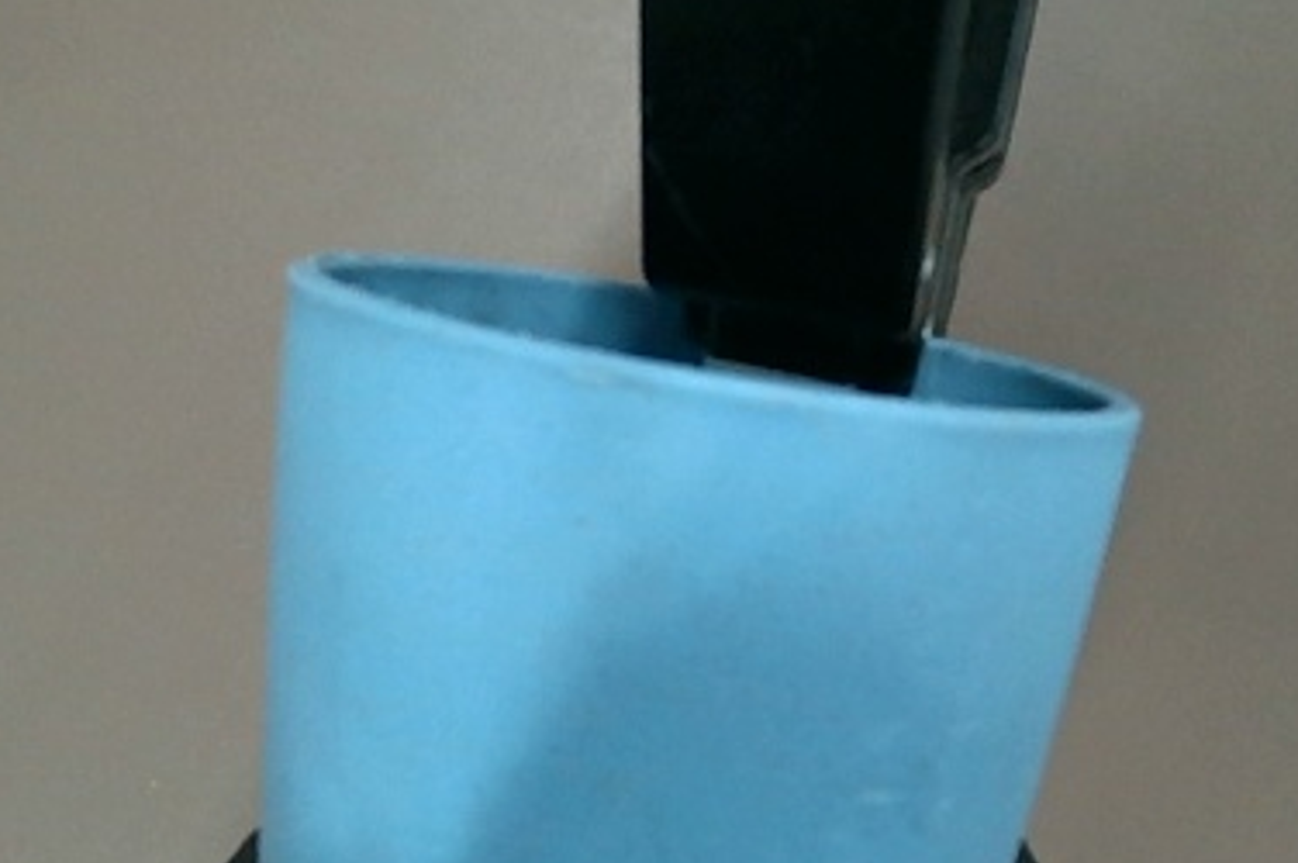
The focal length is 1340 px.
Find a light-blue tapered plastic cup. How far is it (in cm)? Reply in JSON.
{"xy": [674, 661], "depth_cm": 9.5}
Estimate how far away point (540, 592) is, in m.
0.09
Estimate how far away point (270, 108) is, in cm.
49.5
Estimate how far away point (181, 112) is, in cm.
49.1
